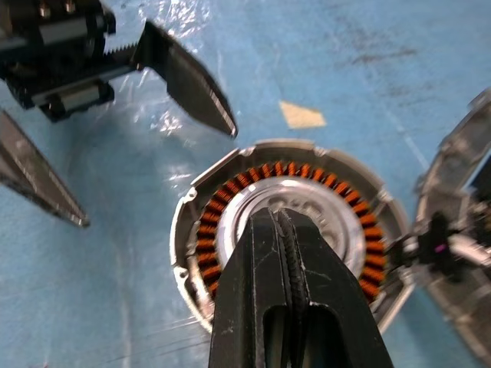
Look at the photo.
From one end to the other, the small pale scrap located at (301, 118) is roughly 2.9 cm.
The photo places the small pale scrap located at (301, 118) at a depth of 20.1 cm.
